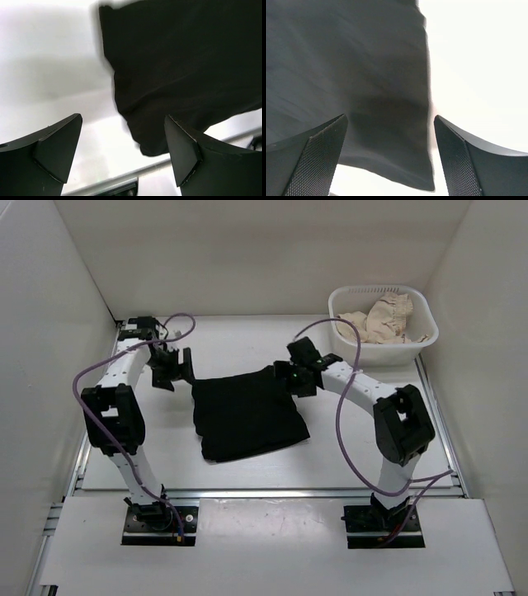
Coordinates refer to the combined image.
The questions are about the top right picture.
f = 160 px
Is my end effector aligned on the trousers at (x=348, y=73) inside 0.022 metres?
no
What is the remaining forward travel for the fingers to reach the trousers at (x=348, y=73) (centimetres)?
6.8 centimetres
